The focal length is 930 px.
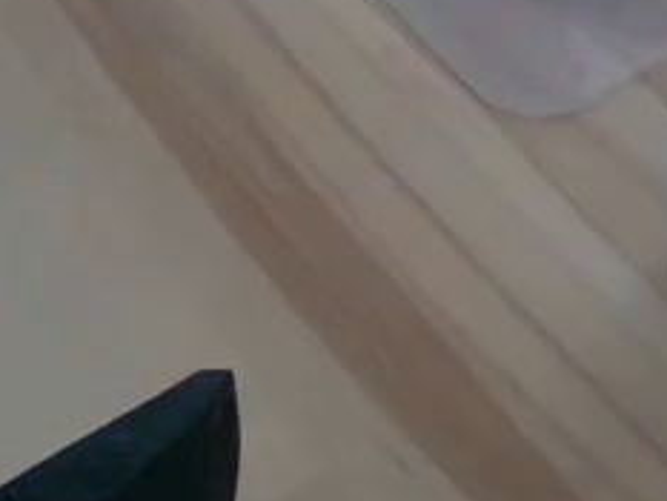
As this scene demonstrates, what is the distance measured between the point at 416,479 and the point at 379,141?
10.7cm

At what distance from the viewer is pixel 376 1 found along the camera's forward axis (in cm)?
31.7

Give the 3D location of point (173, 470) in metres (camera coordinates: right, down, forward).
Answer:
(-0.014, 0.020, 0.086)

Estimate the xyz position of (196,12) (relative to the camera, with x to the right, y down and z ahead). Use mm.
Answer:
(-44, -78, 312)

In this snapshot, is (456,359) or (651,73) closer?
(456,359)

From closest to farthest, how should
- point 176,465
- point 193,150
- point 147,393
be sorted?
point 176,465, point 147,393, point 193,150

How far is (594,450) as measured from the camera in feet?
0.75

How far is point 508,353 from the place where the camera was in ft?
0.80

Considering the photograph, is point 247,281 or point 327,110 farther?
point 327,110

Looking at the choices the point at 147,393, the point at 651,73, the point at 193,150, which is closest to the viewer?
the point at 147,393

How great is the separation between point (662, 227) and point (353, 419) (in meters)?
0.11

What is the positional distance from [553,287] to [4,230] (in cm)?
15.1

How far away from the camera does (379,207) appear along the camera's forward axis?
27.0 cm

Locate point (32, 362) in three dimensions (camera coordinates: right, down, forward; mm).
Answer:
(-74, 28, 240)

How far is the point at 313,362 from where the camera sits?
242 millimetres

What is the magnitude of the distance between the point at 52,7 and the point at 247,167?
0.09m

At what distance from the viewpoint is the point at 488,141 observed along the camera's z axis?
0.29 meters

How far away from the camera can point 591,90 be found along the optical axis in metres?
0.29

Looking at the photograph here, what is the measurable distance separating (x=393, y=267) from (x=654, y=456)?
0.09 m

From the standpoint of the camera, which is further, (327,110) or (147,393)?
(327,110)

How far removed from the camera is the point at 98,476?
79 millimetres

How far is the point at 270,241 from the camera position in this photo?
0.861ft

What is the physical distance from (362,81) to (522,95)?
0.168ft
